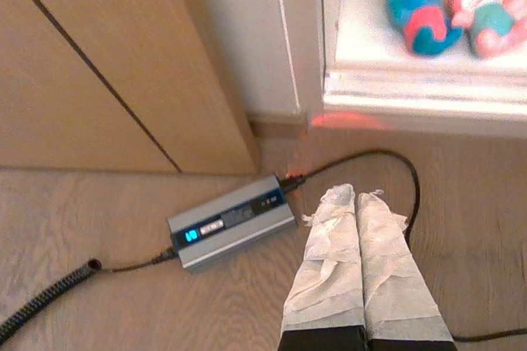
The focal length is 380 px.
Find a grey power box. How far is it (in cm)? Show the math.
Location: (232, 222)
Edge pixels: (172, 246), (285, 197)
Size in pixels = √((285 − 172)² + (246 − 197)²) = 123 px
Physical size ≈ 22.2 cm
Depth = focal length × physical size / size in pixels = 380 × 22.2 / 123 = 68.6 cm
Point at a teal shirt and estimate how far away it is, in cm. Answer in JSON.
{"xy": [493, 26], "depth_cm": 70.4}
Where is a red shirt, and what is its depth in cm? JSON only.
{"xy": [425, 21], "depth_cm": 70.5}
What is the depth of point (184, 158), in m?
0.720
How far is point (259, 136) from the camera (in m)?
0.819
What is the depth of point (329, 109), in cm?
77.6
